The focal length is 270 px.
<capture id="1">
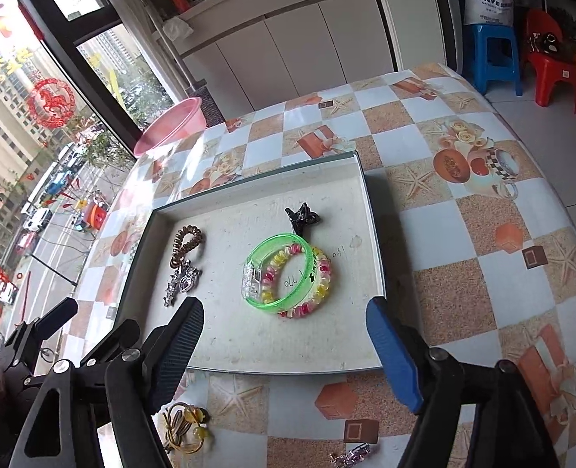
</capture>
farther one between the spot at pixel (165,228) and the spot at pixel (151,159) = spot at pixel (151,159)
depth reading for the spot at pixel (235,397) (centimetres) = 19.9
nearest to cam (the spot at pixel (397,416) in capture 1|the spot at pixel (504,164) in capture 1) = spot at pixel (397,416) in capture 1
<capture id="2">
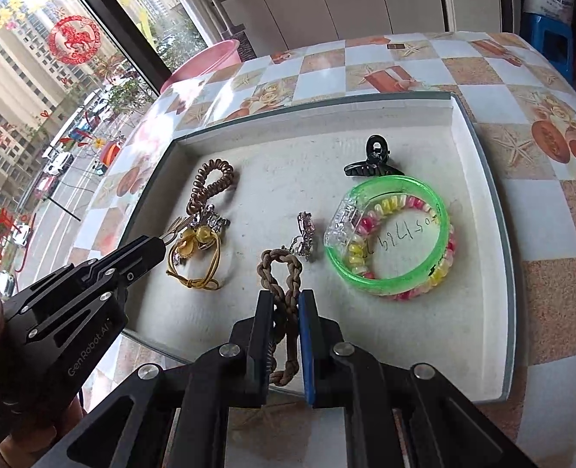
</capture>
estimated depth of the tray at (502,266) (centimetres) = 10.2
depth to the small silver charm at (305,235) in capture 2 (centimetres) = 17.2
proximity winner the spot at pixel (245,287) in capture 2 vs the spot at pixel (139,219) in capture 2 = spot at pixel (245,287) in capture 2
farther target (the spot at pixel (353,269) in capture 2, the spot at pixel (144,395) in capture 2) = spot at pixel (353,269) in capture 2
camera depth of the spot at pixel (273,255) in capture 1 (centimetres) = 25.5
